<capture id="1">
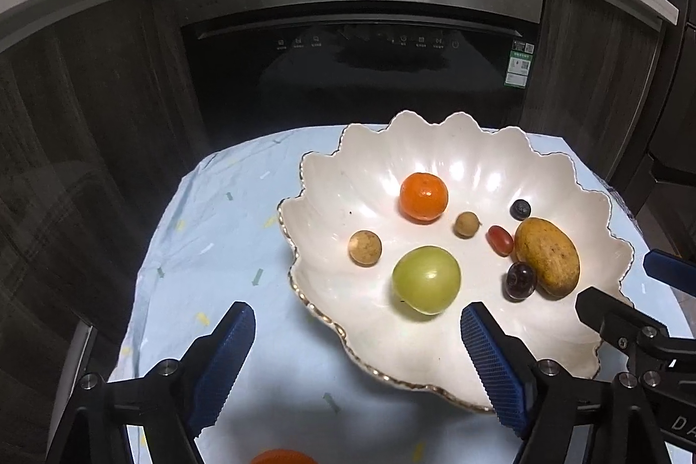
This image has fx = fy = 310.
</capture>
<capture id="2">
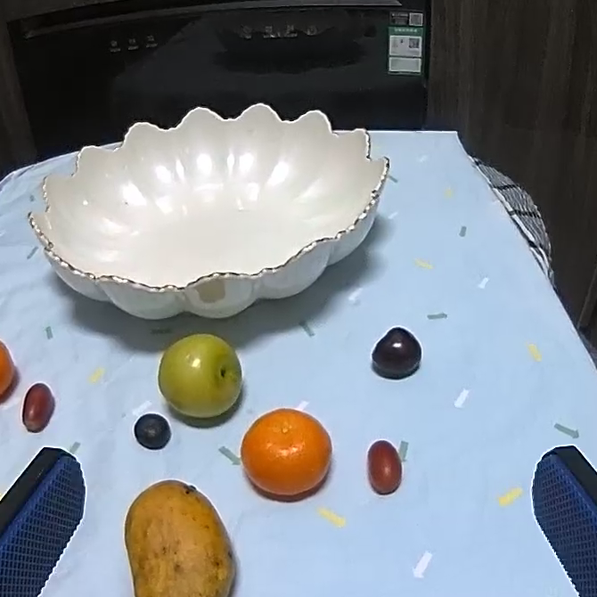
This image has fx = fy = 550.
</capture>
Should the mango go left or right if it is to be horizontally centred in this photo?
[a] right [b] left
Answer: [a] right
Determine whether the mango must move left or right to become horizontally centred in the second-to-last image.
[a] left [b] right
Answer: [a] left
